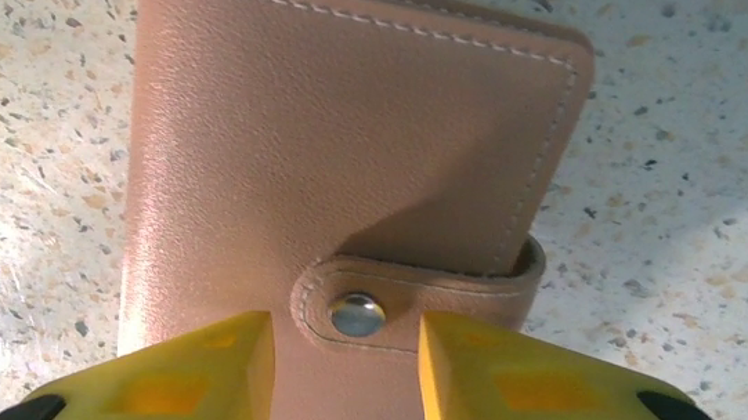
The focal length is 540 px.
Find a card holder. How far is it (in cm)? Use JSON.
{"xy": [350, 138], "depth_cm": 8.7}
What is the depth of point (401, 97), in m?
0.084
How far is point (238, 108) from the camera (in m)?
0.087
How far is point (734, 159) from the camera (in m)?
0.100
